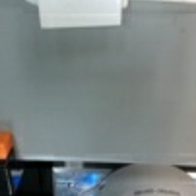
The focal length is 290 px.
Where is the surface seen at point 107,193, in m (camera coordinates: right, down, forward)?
(0.012, 0.116, 0.356)

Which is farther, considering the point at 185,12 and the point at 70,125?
the point at 70,125

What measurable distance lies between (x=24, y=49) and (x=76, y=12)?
55mm

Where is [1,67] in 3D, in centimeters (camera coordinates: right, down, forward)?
(-6.6, -2.1, 20.3)

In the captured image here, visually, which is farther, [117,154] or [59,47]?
[117,154]

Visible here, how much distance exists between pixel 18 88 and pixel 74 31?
0.058 meters

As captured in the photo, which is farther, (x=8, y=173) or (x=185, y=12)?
(x=8, y=173)

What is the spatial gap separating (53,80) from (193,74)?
0.096m

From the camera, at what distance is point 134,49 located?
0.193 metres

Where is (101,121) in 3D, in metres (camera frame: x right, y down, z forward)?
(0.003, 0.018, 0.219)

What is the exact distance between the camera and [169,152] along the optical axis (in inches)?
9.07

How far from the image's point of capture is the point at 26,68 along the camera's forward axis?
7.99 inches

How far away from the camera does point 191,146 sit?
0.227 m

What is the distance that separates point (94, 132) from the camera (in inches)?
8.84

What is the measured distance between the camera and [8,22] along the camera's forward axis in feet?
0.621

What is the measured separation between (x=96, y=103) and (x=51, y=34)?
5.8cm

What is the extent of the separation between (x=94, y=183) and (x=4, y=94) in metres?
0.218

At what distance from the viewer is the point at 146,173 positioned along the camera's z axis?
1.161 feet

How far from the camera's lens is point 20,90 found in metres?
0.211

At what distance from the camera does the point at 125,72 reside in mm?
201

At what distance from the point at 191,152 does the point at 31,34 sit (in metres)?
0.147
